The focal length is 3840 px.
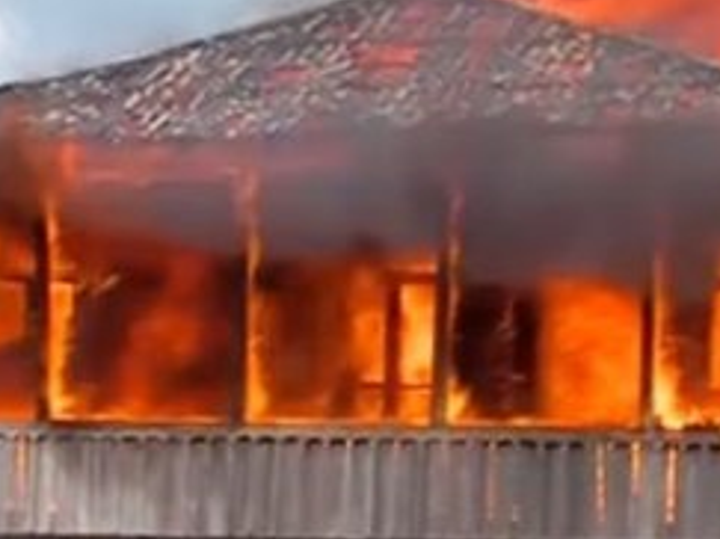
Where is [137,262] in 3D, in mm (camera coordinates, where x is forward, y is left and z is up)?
(39057, 2250, 76)

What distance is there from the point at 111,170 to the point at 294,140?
2008mm

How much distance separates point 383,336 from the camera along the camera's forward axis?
38.8 m

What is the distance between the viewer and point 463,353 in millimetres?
38440

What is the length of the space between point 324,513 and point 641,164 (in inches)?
184

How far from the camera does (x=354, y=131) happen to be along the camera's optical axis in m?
37.1

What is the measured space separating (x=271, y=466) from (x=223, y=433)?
1.88ft

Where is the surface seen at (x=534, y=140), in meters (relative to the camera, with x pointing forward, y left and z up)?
(36.70, -1.67, 1.23)

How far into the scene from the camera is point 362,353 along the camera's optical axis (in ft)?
127

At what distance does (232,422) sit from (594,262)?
393 centimetres

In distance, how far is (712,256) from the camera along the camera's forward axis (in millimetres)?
37770

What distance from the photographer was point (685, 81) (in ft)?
122

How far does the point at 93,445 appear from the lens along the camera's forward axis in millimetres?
38251

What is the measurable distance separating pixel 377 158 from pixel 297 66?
2.34 m

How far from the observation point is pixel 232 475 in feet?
125

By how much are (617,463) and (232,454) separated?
12.6ft

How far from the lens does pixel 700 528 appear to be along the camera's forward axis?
3690cm

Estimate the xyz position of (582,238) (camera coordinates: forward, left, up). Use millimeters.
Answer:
(37818, -2189, 306)
